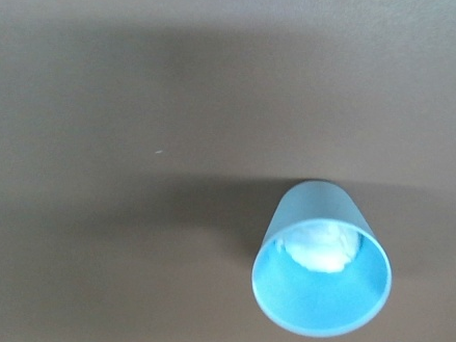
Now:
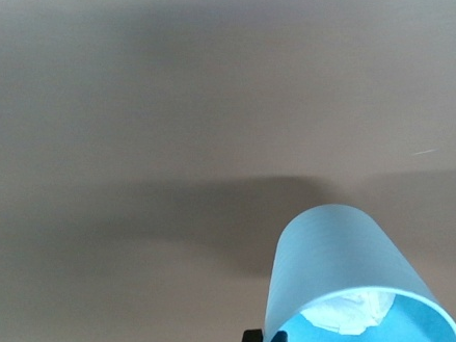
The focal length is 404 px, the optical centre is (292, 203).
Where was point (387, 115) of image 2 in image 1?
[120, 113]
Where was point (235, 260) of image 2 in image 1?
[4, 234]
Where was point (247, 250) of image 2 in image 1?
[14, 224]
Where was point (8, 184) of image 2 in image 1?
out of view
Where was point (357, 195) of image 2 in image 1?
[105, 183]
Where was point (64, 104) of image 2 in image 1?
out of view
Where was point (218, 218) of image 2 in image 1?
out of view
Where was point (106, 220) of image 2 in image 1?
out of view
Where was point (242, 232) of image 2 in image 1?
[7, 207]
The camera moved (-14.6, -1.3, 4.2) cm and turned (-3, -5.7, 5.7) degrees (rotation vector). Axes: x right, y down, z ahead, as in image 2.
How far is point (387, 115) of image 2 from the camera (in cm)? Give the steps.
Match in image 1: (120, 113)
Lens distortion: small
With the camera's turn undone = (120, 113) rotated by (3, 5.7, -5.7) degrees = (155, 110)
Parallax in x = 155 - 387 = -232 px
Pixels from centre = 155 - 292 = -137 px
Depth = (focal length * move right - pixels from centre * move ahead) / parallax = (404 * (-14.6) - (-137) * 4.2) / (-232) = (-5898.4 - (-575.4)) / (-232) = -5323 / (-232) = 22.9 cm
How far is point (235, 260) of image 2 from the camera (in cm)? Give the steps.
Match in image 1: (4, 234)
Lens distortion: small
With the camera's turn undone = (4, 234) rotated by (3, 5.7, -5.7) degrees = (65, 236)
Parallax in x = 65 - 235 = -170 px
Pixels from centre = 65 - 292 = -227 px
Depth = (focal length * move right - pixels from centre * move ahead) / parallax = (404 * (-14.6) - (-227) * 4.2) / (-170) = (-5898.4 - (-953.4)) / (-170) = -4945 / (-170) = 29.1 cm
